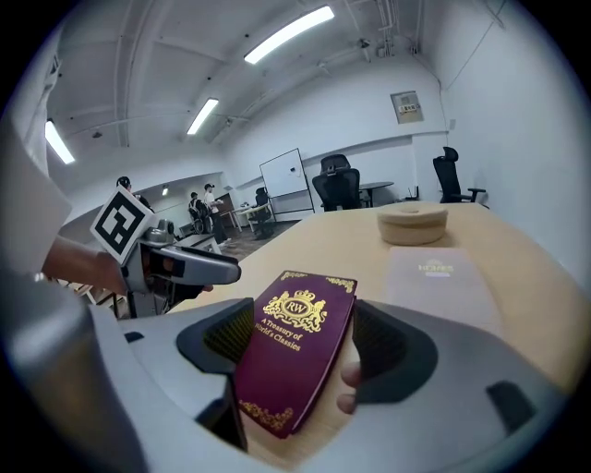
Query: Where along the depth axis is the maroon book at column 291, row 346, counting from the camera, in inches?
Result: Roughly 5.3 inches from the viewpoint.
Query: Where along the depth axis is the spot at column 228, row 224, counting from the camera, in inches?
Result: Roughly 213.7 inches from the viewpoint.
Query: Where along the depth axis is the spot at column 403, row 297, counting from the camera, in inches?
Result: Roughly 6.4 inches from the viewpoint.
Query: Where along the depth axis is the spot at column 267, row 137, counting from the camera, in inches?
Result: Roughly 114.1 inches from the viewpoint.
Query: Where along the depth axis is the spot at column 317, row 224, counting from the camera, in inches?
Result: Roughly 27.0 inches from the viewpoint.
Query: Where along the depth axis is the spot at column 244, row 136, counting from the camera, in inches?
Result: Roughly 125.7 inches from the viewpoint.
